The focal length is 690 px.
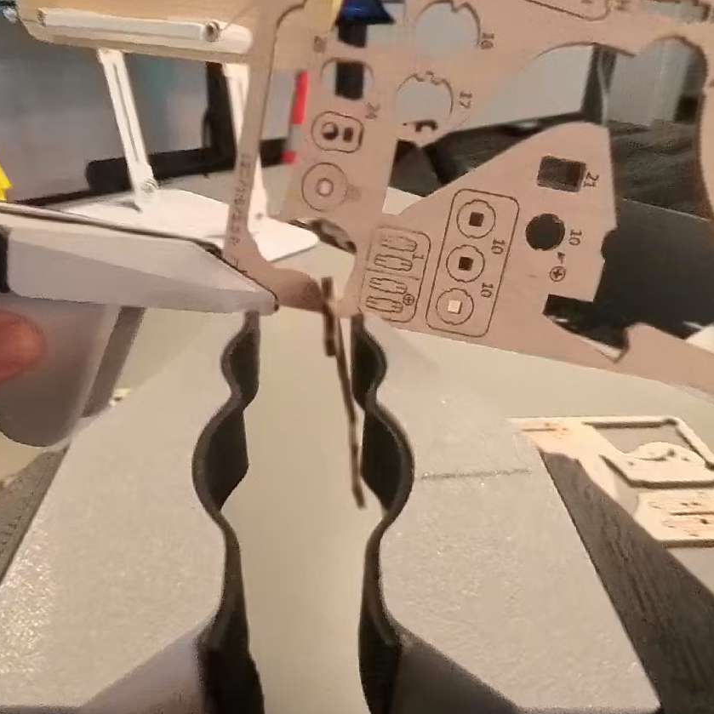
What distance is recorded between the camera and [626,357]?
0.589 feet

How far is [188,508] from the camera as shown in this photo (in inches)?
3.32

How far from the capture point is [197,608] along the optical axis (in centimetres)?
7.1

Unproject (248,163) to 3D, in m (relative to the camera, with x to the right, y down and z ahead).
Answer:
(-0.028, -0.048, 0.173)

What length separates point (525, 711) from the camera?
0.064 meters

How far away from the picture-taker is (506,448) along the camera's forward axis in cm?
9.7

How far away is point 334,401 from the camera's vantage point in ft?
1.215

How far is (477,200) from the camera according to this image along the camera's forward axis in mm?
173

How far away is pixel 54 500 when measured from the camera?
0.276 feet

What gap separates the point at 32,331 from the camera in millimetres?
163
